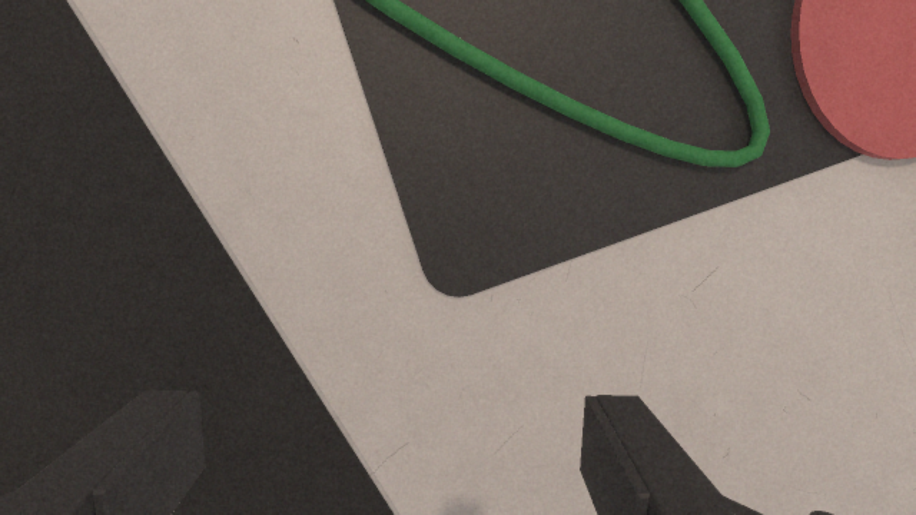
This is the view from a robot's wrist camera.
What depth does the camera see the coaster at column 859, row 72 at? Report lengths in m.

0.222m

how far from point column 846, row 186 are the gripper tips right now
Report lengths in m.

0.206m

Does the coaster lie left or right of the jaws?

Right

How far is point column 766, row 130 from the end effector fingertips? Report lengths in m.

0.174m

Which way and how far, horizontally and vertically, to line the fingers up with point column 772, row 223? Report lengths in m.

0.135m right, then 0.028m up

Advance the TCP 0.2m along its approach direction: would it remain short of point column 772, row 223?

No

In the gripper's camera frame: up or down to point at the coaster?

Up

